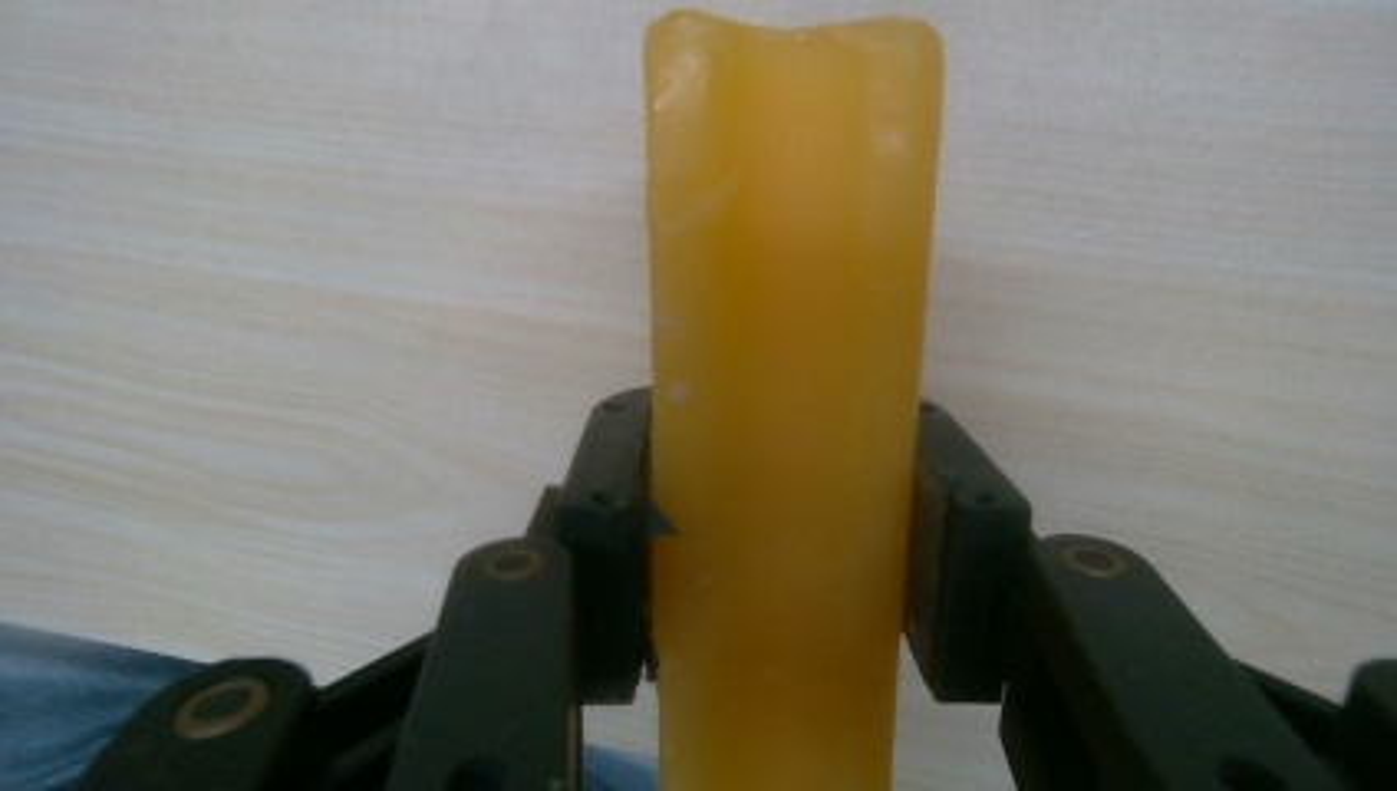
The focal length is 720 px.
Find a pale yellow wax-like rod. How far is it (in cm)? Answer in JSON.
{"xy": [792, 117], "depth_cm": 7.1}
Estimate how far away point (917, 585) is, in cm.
8.1
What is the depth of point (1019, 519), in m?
0.073
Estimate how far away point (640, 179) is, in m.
0.157
